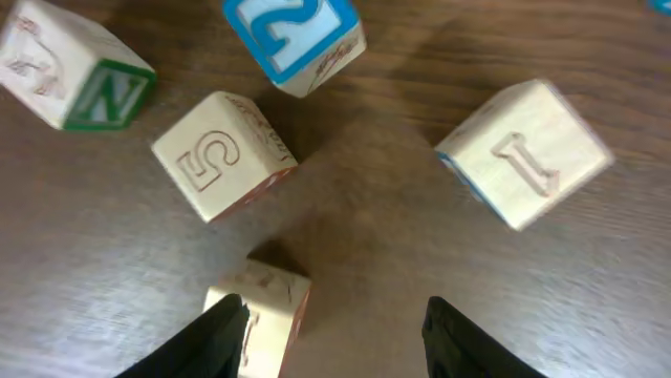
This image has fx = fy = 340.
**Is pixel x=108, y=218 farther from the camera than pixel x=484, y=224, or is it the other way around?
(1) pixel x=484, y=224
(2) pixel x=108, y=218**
(2) pixel x=108, y=218

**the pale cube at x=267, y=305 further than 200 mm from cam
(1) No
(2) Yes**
(1) No

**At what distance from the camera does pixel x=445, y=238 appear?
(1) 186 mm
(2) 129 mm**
(2) 129 mm

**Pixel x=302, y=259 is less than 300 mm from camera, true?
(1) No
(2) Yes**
(2) Yes

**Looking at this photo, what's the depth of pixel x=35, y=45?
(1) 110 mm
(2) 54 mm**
(1) 110 mm

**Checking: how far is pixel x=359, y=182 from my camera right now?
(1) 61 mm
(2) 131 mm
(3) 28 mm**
(2) 131 mm

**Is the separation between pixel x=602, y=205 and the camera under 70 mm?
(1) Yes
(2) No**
(2) No

